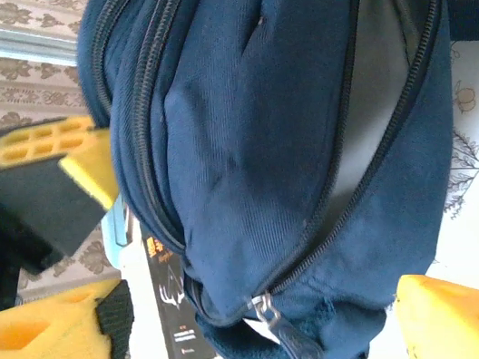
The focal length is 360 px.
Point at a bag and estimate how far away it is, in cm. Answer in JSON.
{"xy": [267, 79], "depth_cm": 12.6}
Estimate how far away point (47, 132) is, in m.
0.180
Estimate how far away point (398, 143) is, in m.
0.140
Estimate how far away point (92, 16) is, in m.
0.143
